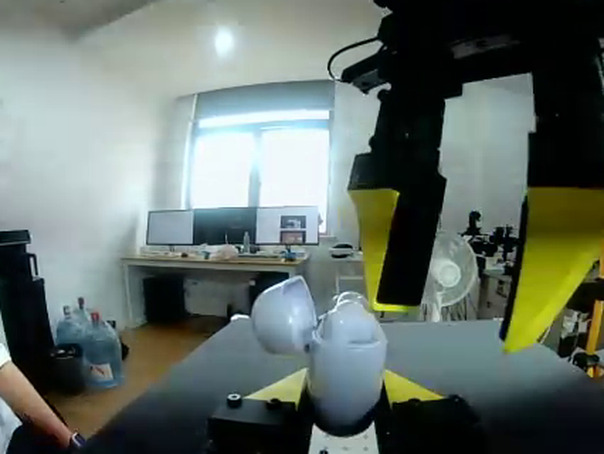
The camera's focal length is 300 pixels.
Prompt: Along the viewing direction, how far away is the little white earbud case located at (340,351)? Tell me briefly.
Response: About 0.07 meters.

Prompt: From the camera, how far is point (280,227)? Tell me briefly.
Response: About 2.67 meters.

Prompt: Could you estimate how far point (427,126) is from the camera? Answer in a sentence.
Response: Its depth is about 0.09 meters.

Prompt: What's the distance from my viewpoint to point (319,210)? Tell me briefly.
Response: Maybe 2.93 meters.

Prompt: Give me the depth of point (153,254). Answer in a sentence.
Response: I'd say 2.61 meters.

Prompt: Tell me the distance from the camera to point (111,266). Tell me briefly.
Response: Somewhere near 2.35 meters.

